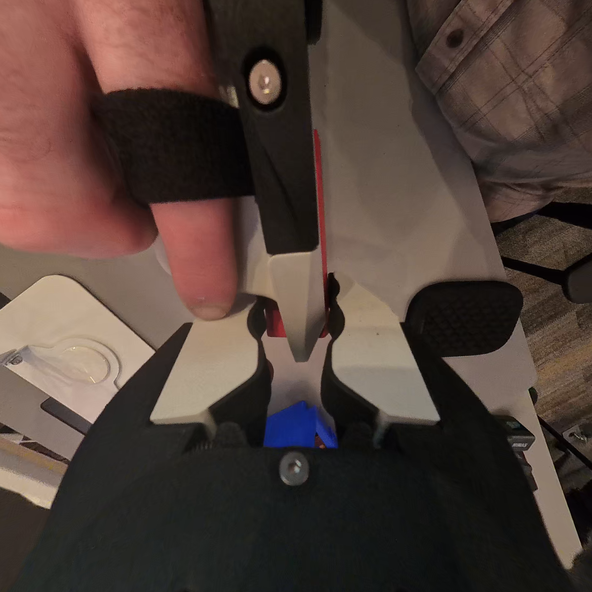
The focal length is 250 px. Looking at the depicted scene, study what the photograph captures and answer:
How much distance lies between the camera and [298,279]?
0.076 metres

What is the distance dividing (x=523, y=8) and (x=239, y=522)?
1.091ft

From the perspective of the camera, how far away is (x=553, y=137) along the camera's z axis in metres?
0.212

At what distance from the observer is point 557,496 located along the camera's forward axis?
779 mm

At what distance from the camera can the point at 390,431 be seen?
6.1cm

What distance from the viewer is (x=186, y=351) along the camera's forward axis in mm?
80

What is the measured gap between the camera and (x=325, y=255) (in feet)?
0.578

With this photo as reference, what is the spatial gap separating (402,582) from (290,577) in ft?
0.054

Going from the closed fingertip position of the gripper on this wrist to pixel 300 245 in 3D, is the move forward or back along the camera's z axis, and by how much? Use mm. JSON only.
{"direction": "back", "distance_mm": 75}

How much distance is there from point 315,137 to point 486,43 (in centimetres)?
15.3

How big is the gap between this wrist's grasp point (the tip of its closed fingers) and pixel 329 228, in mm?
203

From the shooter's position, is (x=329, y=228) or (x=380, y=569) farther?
(x=329, y=228)

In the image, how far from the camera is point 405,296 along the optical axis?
14.85 inches

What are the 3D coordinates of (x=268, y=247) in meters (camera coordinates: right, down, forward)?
(-0.008, -0.013, 0.069)

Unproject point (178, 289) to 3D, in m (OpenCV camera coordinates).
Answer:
(-0.038, -0.002, 0.079)

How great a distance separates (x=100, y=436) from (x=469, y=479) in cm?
8.1

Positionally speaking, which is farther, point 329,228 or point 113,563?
point 329,228

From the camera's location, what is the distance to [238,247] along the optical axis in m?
0.081

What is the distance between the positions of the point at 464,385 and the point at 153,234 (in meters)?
0.104

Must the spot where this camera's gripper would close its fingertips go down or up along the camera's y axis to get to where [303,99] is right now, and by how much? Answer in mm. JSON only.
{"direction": "up", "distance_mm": 26}

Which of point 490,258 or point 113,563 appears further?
point 490,258

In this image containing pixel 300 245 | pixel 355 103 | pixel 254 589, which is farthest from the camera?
pixel 355 103

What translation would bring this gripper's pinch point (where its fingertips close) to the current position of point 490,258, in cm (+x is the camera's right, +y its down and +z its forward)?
(28.9, -4.5, 22.7)

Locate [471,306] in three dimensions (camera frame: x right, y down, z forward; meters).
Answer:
(0.266, 0.015, 0.375)

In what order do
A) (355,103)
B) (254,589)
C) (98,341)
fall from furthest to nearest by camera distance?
(98,341) → (355,103) → (254,589)

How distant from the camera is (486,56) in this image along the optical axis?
21.0cm

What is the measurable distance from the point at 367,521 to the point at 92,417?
1.641ft
